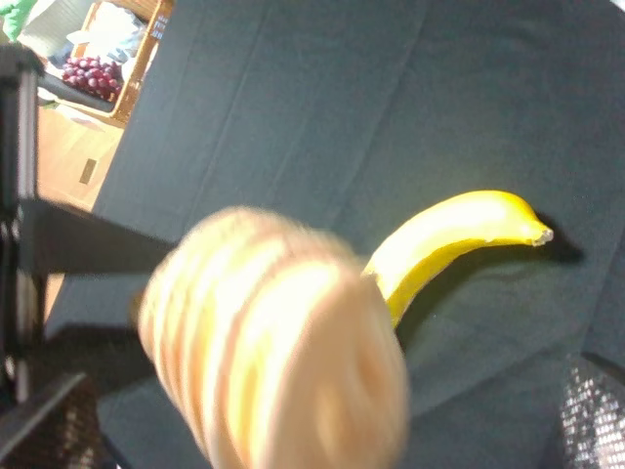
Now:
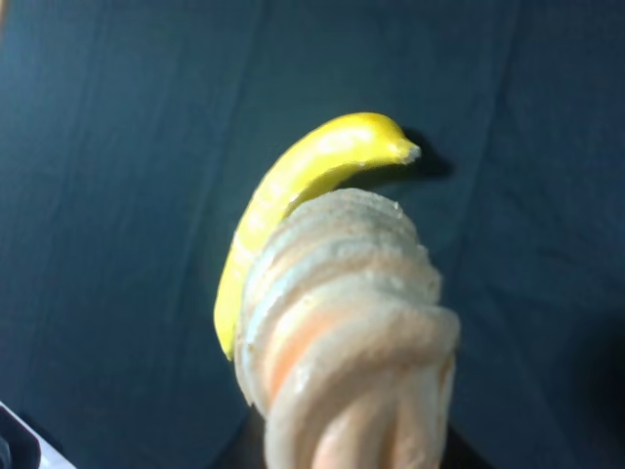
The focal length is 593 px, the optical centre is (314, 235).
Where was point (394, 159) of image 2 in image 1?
[524, 240]
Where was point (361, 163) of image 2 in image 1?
[488, 240]
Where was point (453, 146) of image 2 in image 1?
[586, 233]
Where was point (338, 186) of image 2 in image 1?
[460, 258]
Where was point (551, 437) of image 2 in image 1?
out of view
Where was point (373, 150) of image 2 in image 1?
[503, 229]
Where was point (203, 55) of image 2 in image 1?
[336, 124]
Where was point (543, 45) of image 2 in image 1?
out of view
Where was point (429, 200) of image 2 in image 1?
[555, 284]
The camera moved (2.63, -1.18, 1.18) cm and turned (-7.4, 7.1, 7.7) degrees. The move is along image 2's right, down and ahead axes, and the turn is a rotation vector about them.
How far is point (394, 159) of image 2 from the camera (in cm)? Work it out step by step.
Same point in image 1: (524, 240)
Lens distortion: small
Without the rotation = (524, 240) rotated by (7.4, -7.1, -7.7) degrees = (440, 142)
Parallax in x = 440 − 394 = 46 px
Pixels from centre = 440 − 314 = 126 px
Depth = (focal length × move right − pixels from centre × move ahead) ÷ parallax = (593 × 2.63 − 126 × 1.18) ÷ 46 = (1559.59 − 148.68) ÷ 46 = 1410.91 ÷ 46 = 30.7 cm
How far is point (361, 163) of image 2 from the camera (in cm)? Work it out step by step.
Same point in image 1: (488, 240)
Lens distortion: small
Without the rotation = (488, 240) rotated by (7.4, -7.1, -7.7) degrees = (406, 146)
Parallax in x = 406 − 361 = 45 px
Pixels from centre = 406 − 314 = 92 px
Depth = (focal length × move right − pixels from centre × move ahead) ÷ parallax = (593 × 2.63 − 92 × 1.18) ÷ 45 = (1559.59 − 108.56) ÷ 45 = 1451.03 ÷ 45 = 32.2 cm
